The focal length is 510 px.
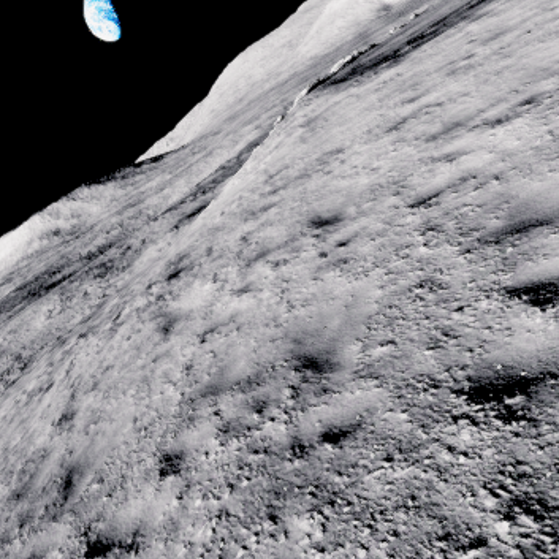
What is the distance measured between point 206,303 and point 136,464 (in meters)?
4.60

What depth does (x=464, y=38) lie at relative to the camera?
1230 cm

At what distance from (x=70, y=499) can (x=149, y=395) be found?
1897 mm

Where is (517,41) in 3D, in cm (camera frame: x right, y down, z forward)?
(447, -444, 979)

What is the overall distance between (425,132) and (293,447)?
6.81 meters

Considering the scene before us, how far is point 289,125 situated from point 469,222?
15.2 m

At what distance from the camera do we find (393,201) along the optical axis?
783 cm

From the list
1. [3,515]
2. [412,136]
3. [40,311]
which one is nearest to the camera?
[3,515]

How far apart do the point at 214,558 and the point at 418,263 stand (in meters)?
3.69

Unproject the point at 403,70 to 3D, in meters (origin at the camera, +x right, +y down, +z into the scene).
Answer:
(3.32, -5.58, 13.93)

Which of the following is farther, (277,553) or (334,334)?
(334,334)

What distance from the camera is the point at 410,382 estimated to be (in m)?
4.16

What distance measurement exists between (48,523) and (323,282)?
475cm

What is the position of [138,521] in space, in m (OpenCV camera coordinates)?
(-1.40, 2.42, 4.92)

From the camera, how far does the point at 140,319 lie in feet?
45.4

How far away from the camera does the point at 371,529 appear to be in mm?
3137

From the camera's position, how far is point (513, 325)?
3.97 meters

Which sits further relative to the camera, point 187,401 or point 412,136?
point 412,136

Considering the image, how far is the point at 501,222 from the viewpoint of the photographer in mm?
5357

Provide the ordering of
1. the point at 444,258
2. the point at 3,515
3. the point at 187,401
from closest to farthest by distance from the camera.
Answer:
the point at 444,258 < the point at 187,401 < the point at 3,515

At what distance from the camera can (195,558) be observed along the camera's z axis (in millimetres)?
3922

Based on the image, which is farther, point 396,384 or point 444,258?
point 444,258

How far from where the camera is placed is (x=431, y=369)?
4.14 metres
